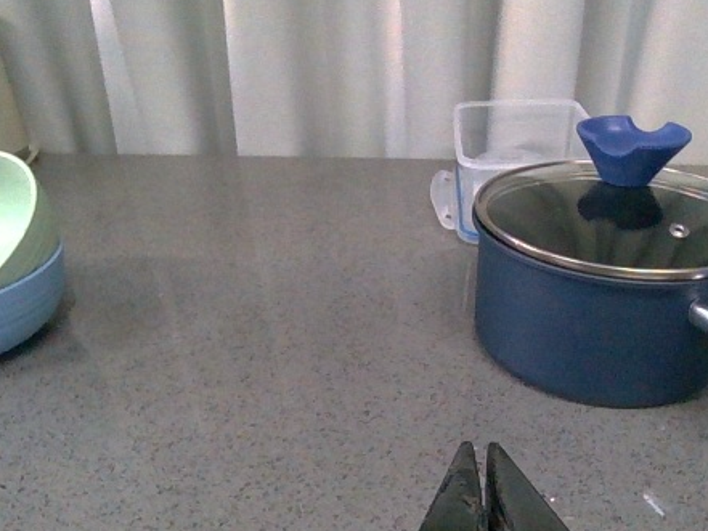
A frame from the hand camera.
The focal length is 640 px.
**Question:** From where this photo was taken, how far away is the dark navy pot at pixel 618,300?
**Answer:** It's 12.2 in away.

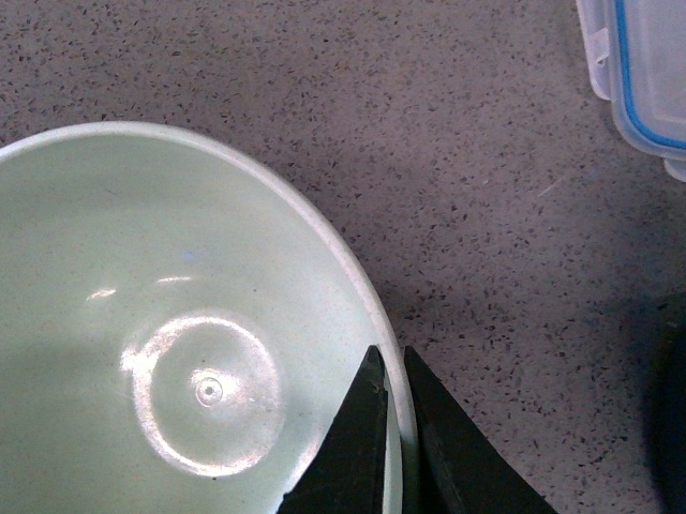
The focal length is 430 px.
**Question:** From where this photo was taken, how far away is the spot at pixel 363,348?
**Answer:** It's 4.2 in away.

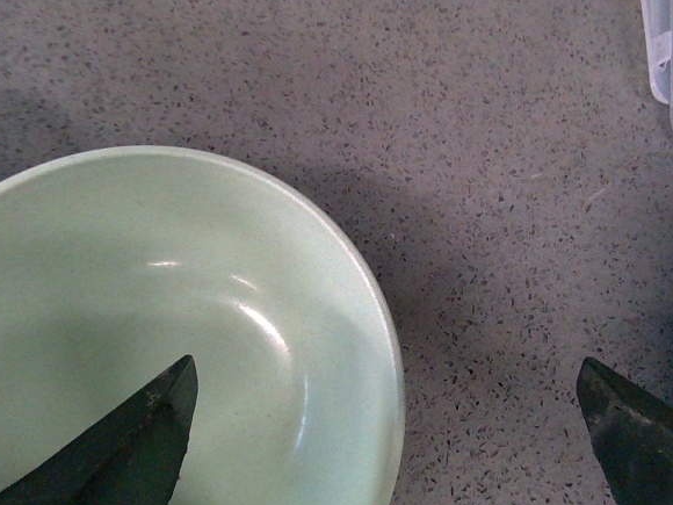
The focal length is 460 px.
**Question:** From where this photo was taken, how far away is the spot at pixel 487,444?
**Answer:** It's 6.6 in away.

